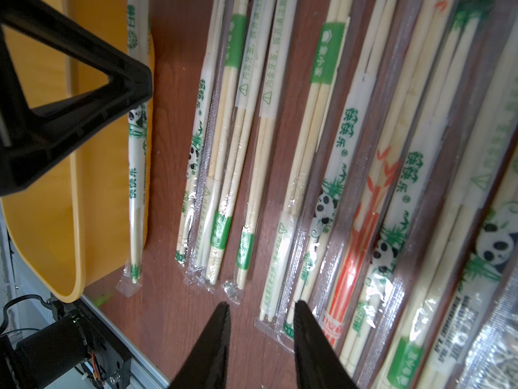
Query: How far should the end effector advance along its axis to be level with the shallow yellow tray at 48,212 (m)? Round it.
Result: 0.14 meters
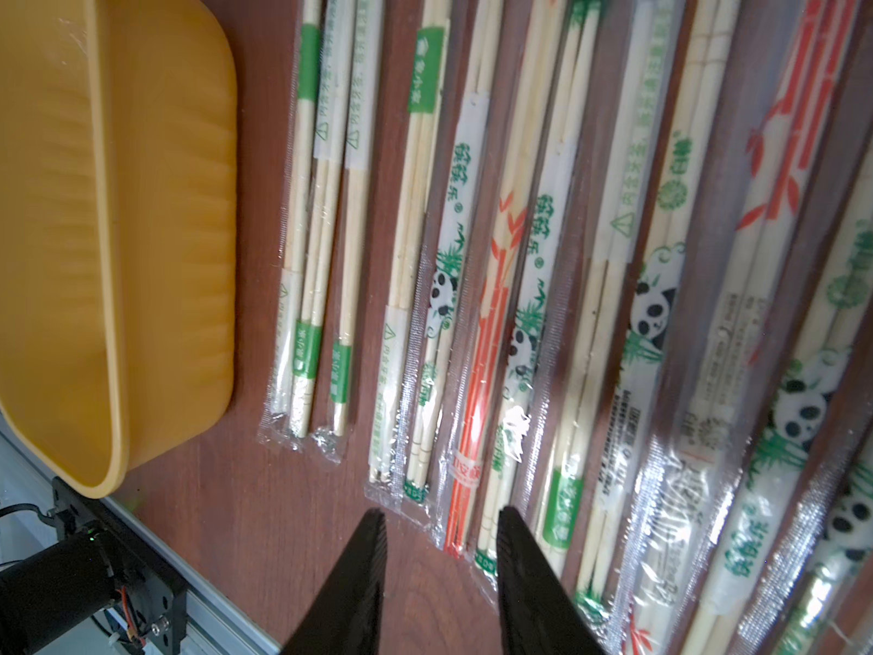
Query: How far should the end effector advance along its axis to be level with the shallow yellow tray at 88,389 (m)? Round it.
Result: 0.14 meters
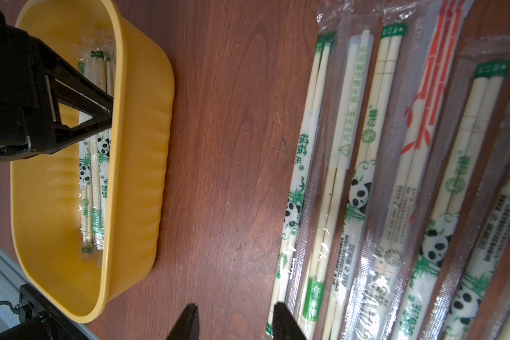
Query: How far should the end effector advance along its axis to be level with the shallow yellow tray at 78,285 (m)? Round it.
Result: 0.09 meters
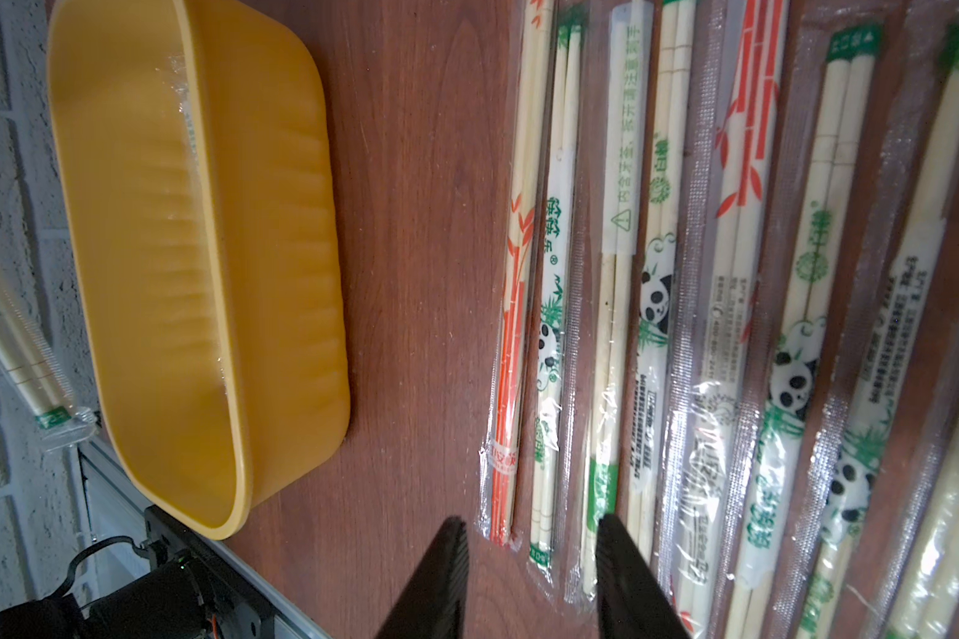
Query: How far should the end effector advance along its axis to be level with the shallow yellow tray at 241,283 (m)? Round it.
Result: 0.09 meters
